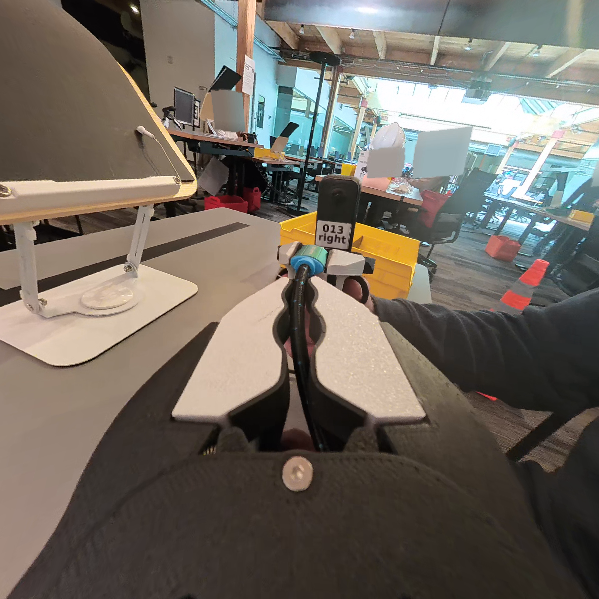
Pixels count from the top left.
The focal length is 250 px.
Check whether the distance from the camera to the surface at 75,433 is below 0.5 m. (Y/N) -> Y.
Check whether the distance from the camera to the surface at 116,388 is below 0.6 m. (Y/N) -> Y.
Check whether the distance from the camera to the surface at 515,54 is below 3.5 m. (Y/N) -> N.
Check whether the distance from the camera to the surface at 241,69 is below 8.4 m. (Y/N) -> Y.
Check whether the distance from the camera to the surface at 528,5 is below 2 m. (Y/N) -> N.
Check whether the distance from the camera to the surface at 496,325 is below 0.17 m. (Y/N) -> N.
